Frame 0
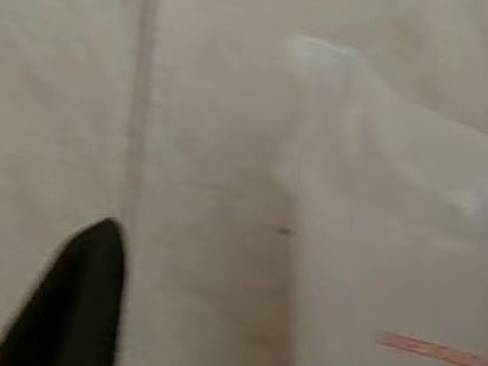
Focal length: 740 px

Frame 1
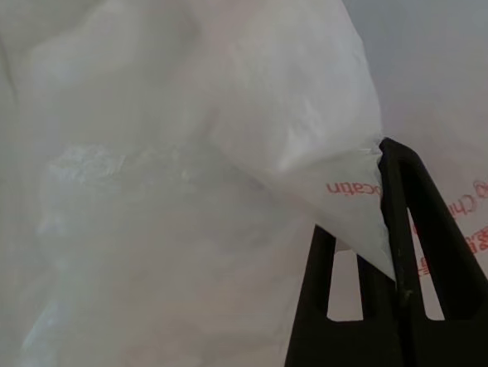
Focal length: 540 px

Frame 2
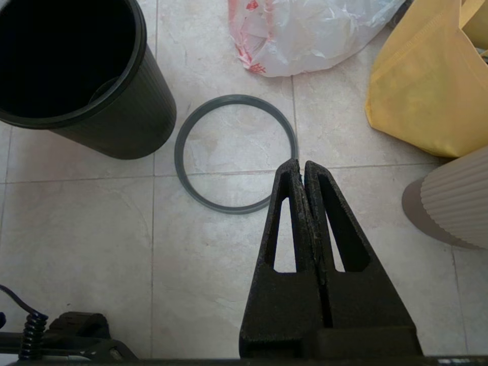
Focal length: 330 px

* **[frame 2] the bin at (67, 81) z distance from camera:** 64.8 cm
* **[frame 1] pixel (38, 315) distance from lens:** 50.5 cm
